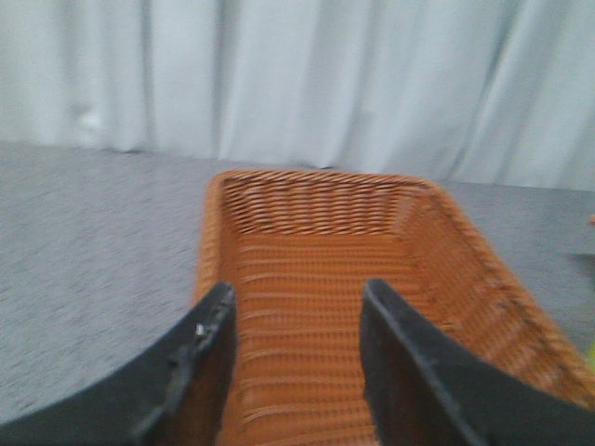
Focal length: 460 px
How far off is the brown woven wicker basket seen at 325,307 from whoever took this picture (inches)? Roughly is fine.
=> 15 in
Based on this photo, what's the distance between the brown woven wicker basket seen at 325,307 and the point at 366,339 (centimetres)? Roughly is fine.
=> 28 cm
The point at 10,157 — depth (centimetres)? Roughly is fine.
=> 56 cm
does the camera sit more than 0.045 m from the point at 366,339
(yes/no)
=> Yes
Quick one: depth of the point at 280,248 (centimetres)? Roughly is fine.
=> 44 cm
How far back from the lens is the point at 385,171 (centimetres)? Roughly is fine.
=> 65 cm
